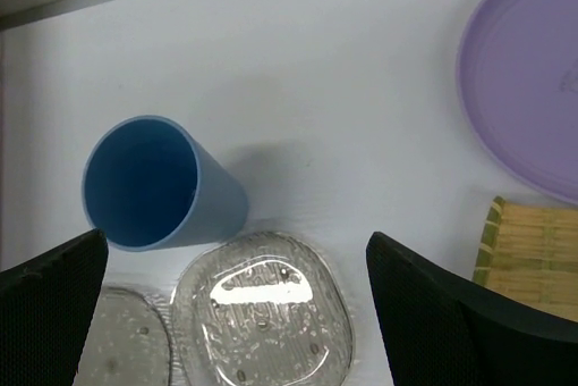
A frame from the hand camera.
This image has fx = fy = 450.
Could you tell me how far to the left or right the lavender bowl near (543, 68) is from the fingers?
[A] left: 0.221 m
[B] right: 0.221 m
[B]

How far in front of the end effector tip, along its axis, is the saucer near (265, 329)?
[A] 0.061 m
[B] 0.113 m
[A]

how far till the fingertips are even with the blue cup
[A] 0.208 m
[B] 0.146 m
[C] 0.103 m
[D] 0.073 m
[B]

